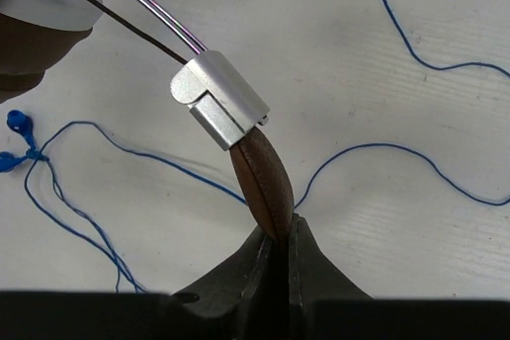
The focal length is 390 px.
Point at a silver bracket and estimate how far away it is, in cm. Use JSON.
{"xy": [219, 98], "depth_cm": 10.8}
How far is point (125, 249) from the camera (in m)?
0.316
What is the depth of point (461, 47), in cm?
21.8
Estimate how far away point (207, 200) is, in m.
0.285
